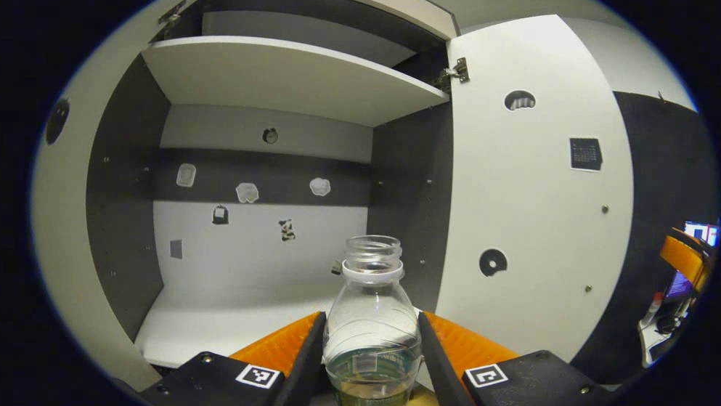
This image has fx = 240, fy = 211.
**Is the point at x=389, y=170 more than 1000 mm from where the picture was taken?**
no

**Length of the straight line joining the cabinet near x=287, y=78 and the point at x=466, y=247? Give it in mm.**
394

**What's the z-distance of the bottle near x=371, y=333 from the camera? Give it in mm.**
103

